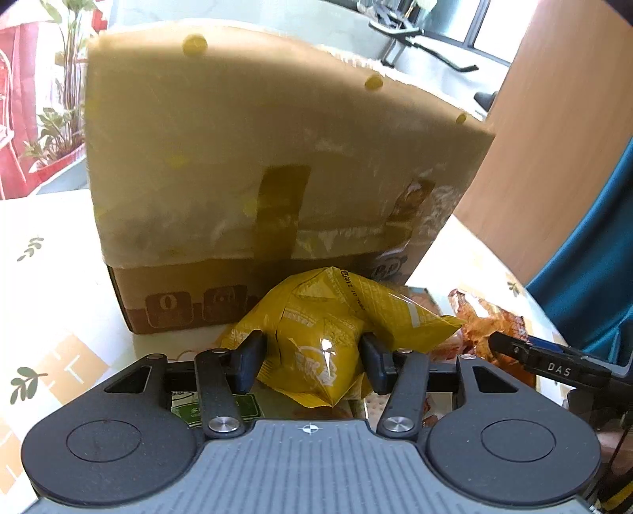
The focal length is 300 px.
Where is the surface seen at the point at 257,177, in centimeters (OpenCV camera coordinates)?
(-2.9, -4.7, 15.2)

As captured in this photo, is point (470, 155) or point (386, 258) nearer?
point (470, 155)

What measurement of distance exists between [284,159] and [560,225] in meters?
0.519

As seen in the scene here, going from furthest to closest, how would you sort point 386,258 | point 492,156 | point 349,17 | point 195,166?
1. point 349,17
2. point 492,156
3. point 386,258
4. point 195,166

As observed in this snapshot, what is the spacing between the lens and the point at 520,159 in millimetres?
442

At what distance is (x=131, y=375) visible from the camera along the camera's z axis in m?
0.077

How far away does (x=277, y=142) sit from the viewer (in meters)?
0.140

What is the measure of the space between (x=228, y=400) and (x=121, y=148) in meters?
0.119

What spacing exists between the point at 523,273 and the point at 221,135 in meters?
0.576

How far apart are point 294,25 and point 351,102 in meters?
1.512

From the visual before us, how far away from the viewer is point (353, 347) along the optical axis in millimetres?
131

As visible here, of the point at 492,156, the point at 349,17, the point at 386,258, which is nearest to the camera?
the point at 386,258

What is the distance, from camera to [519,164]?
44.8 cm

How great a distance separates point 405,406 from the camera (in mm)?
67

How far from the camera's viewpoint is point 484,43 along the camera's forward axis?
38.29 inches

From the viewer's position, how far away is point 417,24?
1.270m

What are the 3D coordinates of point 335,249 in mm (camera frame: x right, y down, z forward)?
(18, -12, 216)

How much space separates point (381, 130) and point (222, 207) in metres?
0.102

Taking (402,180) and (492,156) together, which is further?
(492,156)

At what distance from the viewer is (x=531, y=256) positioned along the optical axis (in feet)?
1.482

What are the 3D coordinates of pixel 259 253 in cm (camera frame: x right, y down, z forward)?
(-3.4, -0.8, 19.1)

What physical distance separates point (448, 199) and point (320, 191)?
0.130m

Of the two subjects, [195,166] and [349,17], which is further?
[349,17]
